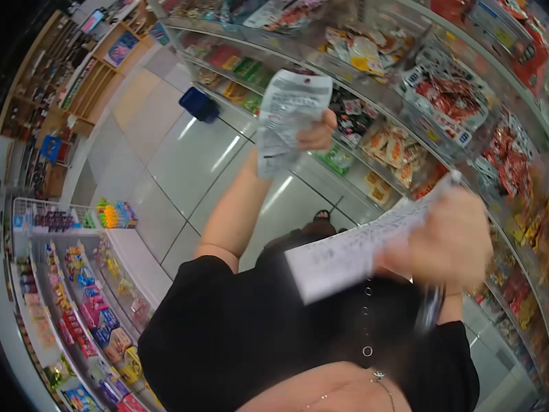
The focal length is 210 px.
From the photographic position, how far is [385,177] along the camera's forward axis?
663 mm

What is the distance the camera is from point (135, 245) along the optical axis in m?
1.43

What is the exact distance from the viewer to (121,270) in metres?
1.10

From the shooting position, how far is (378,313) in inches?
7.43

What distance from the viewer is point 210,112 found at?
1.49 metres

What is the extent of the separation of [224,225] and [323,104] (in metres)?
0.24

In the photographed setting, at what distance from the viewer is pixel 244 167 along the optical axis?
0.35 meters

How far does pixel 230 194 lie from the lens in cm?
35.1

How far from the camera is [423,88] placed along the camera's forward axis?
1.046ft

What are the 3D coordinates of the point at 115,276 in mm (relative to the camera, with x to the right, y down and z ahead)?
(-1197, 504, 1177)

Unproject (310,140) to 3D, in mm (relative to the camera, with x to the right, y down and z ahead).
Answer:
(48, -92, 281)

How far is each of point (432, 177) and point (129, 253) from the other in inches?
75.07

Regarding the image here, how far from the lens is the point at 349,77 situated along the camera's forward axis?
16.13 inches

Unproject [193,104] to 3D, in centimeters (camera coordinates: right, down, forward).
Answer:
(-63.3, -77.2, 140.7)

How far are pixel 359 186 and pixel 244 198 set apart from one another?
0.72 m
